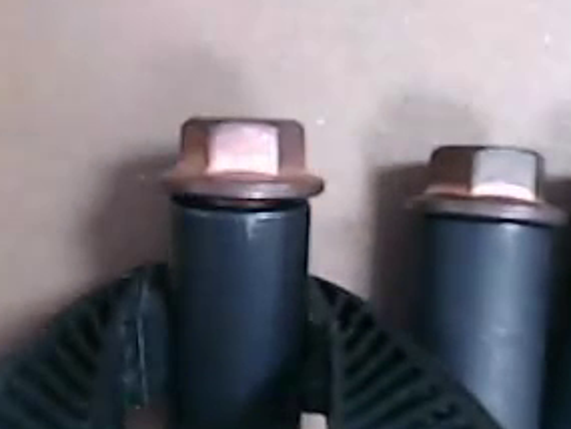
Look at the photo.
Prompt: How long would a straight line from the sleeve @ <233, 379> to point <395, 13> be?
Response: 6.3 cm

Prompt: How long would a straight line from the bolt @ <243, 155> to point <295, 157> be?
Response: 0.7 cm

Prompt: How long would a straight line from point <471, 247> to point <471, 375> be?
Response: 1.7 cm

